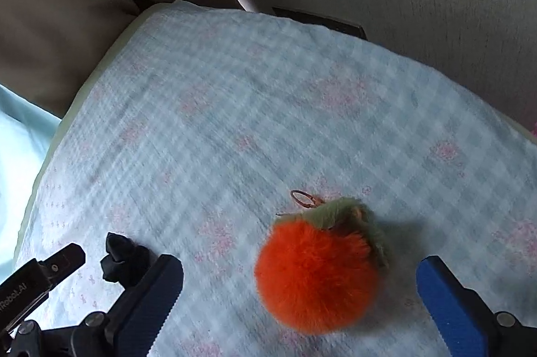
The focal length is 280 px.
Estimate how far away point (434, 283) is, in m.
0.09
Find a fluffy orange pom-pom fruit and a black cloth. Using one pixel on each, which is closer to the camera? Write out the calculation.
Fluffy orange pom-pom fruit: pixel (317, 276), depth ≈ 14.4 cm
Black cloth: pixel (122, 258), depth ≈ 23.3 cm
Depths: 14.4 < 23.3
Answer: fluffy orange pom-pom fruit
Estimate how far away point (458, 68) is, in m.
0.38
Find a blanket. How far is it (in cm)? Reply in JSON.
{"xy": [251, 95], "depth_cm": 27.0}
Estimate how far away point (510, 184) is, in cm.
15.9
